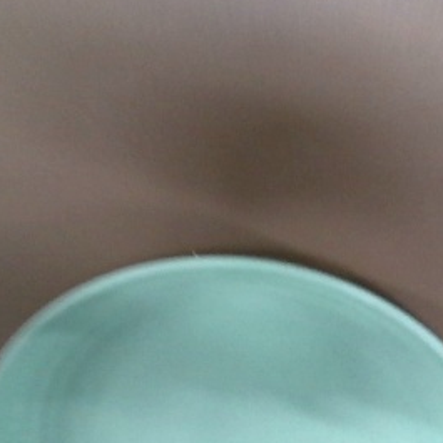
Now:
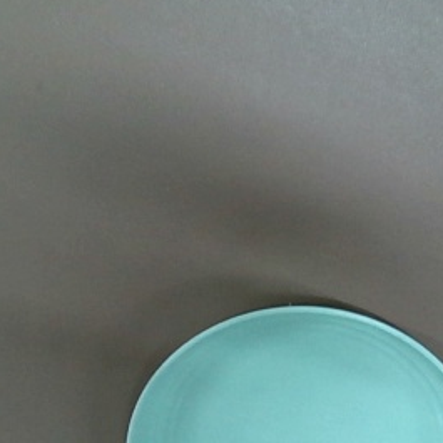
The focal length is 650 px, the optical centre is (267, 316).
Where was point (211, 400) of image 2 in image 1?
[105, 394]
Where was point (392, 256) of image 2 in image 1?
[372, 172]
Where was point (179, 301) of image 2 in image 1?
[44, 247]
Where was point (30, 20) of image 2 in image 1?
out of view
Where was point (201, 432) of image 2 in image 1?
[97, 436]
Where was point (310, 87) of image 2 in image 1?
out of view
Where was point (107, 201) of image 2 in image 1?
out of view
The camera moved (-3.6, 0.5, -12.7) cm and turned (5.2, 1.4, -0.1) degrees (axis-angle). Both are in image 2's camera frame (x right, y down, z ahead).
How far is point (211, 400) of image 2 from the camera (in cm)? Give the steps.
In image 1: (105, 394)
Lens distortion: small
With the camera's turn undone = (105, 394) rotated by (-5.2, -1.4, 0.1) degrees = (85, 455)
Shift in x = 85 - 211 = -126 px
Pixels from centre = 85 - 267 = -182 px
Depth = (focal length · move right - pixels from centre · move ahead) / shift = (650 · (-3.6) - (-182) · (-12.7)) / (-126) = (-2340 - 2311.4) / (-126) = -4651.4 / (-126) = 36.9 cm
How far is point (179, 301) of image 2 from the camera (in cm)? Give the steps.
In image 1: (44, 247)
Lens distortion: small
With the camera's turn undone = (44, 247) rotated by (-5.2, -1.4, 0.1) degrees = (27, 306)
Shift in x = 27 - 179 = -152 px
Pixels from centre = 27 - 267 = -240 px
Depth = (focal length · move right - pixels from centre · move ahead) / shift = (650 · (-3.6) - (-240) · (-12.7)) / (-152) = (-2340 - 3048) / (-152) = -5388 / (-152) = 35.4 cm
